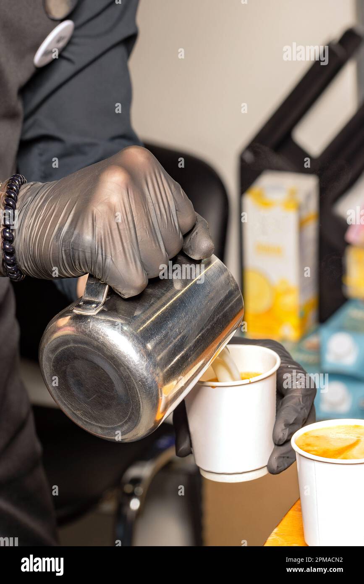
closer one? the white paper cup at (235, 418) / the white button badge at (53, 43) the white paper cup
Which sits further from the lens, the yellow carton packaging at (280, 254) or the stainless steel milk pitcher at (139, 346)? the yellow carton packaging
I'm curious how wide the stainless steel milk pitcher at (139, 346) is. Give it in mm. 85 millimeters
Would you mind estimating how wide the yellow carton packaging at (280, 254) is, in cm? 8.5 centimeters
